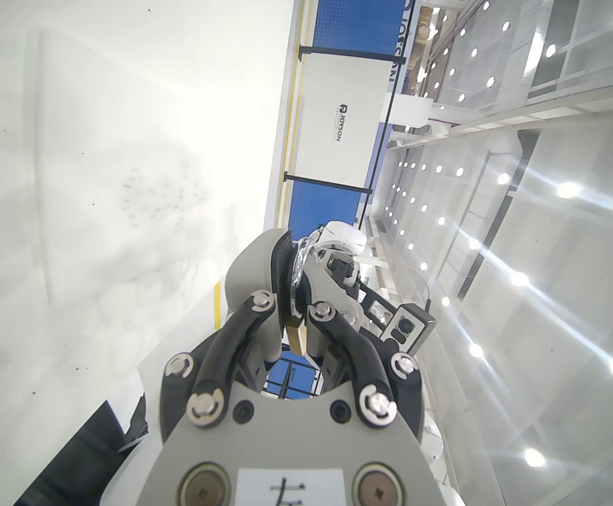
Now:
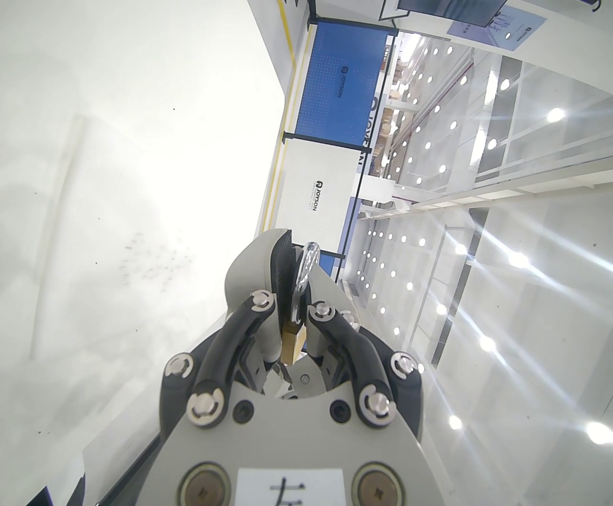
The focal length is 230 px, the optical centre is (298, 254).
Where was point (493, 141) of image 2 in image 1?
[552, 46]
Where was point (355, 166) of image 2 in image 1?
[385, 84]
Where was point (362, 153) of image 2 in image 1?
[394, 66]
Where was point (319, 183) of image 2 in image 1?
[343, 107]
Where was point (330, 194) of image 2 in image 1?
[355, 120]
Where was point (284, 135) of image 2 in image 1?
[300, 49]
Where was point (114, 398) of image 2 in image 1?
[148, 333]
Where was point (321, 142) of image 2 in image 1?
[344, 54]
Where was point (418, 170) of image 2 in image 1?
[461, 84]
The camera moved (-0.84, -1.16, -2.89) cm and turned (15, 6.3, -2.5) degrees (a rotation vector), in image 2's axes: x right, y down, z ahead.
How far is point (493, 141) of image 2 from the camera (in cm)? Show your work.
In image 1: (552, 46)
Lens distortion: too large to triangulate
Depth by eye ≈ 594.4 cm
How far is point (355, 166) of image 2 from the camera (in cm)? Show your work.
In image 1: (385, 84)
Lens distortion: too large to triangulate
Depth by eye ≈ 295.4 cm
